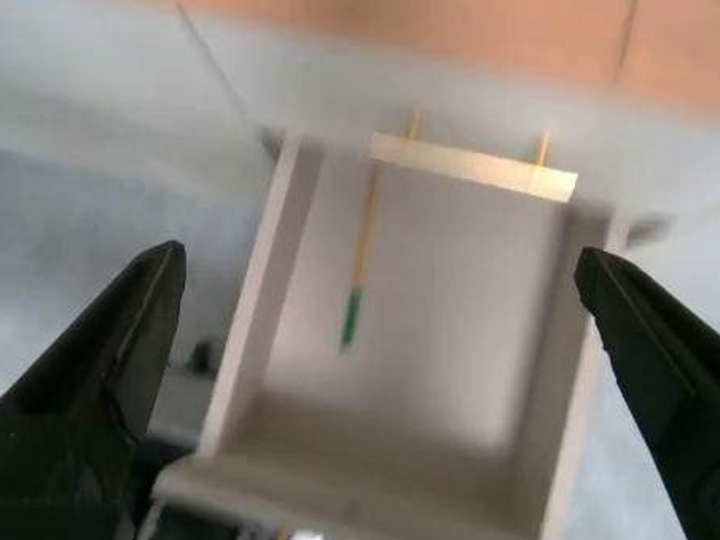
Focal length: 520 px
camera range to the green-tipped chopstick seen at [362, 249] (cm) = 65.7
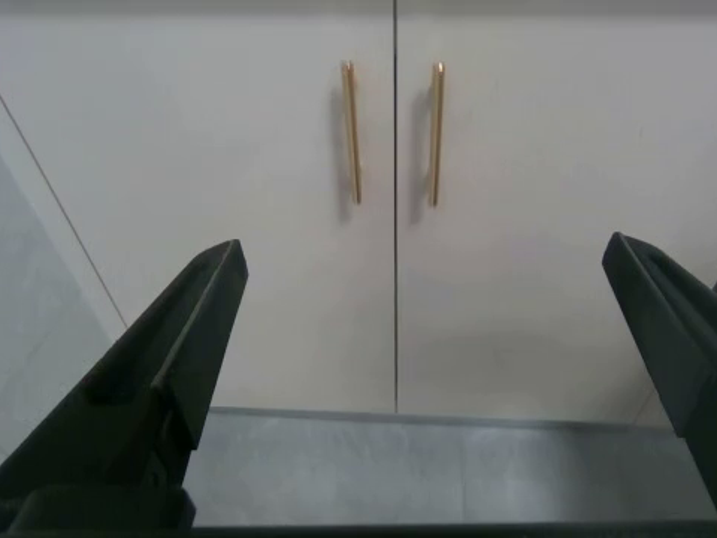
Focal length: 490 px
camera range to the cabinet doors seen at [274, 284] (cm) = 61.7
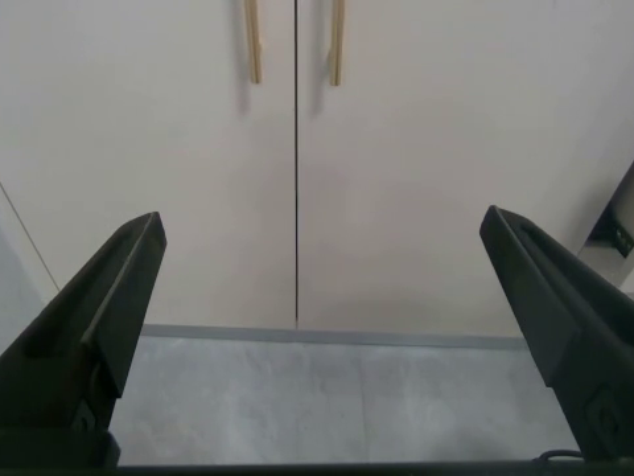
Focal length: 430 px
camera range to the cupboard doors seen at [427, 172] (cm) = 51.1
